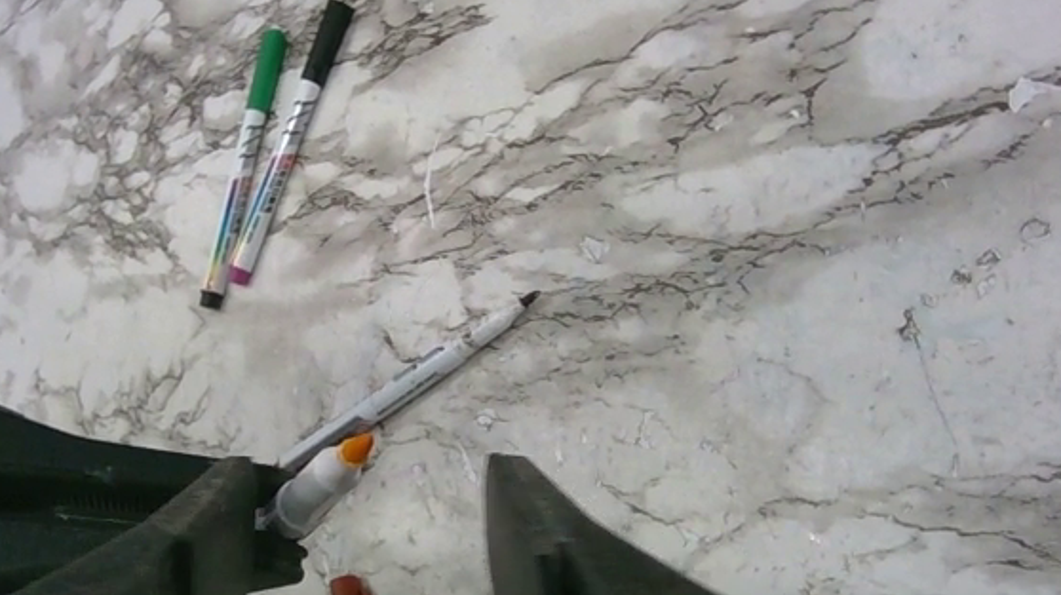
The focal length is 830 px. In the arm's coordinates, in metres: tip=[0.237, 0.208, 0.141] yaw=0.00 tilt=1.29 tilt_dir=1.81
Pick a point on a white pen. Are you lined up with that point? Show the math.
White pen: at (436, 365)
Going straight down, the gripper lands at: (659, 539)
Gap right in the picture: about -0.073 m
Gap up in the picture: about 0.068 m
Picture right, in the arm's axes = (cos(yaw), sin(yaw)) = (cos(0.00), sin(0.00)) = (1.000, 0.000)
Picture up, in the arm's axes = (-sin(yaw), cos(yaw)) = (0.000, 1.000)
Move = gap right * picture right + gap up * picture up = -0.073 * (1.000, 0.000) + 0.068 * (0.000, 1.000) = (-0.073, 0.068) m
Target = tip + move = (0.237, 0.208) + (-0.073, 0.068) = (0.164, 0.276) m
Distance to move = sqrt((-0.073)^2 + 0.068^2) = 0.100 m
Lined up (within 0.02 m)? 0.100 >= 0.02, so no
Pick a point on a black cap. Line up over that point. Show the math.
Black cap: at (335, 18)
Going straight down, the gripper lands at: (659, 539)
Gap right in the picture: about -0.121 m
Gap up in the picture: about 0.247 m
Picture right, in the arm's axes = (cos(yaw), sin(yaw)) = (cos(0.00), sin(0.00)) = (1.000, 0.000)
Picture up, in the arm's axes = (-sin(yaw), cos(yaw)) = (0.000, 1.000)
Move = gap right * picture right + gap up * picture up = -0.121 * (1.000, 0.000) + 0.247 * (0.000, 1.000) = (-0.121, 0.247) m
Target = tip + move = (0.237, 0.208) + (-0.121, 0.247) = (0.116, 0.455) m
Distance to move = sqrt((-0.121)^2 + 0.247^2) = 0.275 m
Lined up before moving (within 0.02 m)? 0.275 >= 0.02, so no
